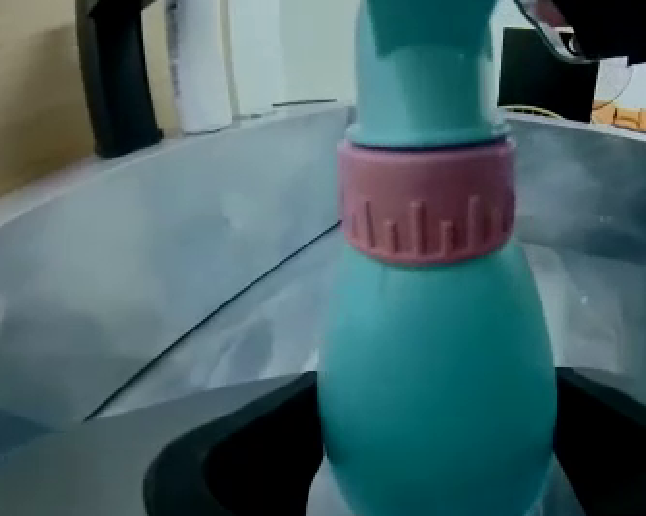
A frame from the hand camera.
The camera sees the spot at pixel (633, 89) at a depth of 1.605 m.
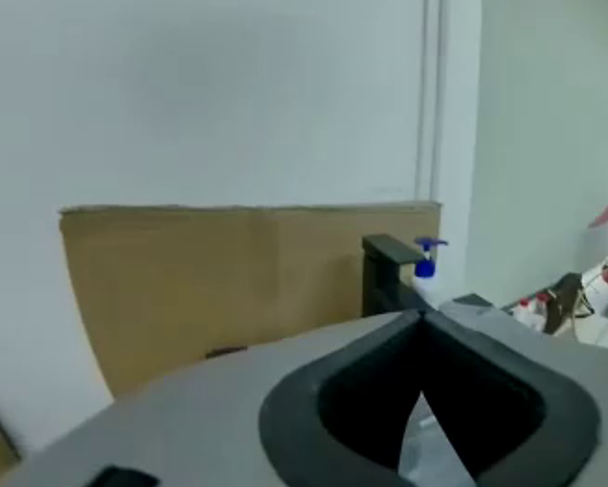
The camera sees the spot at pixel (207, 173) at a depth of 0.423 m.
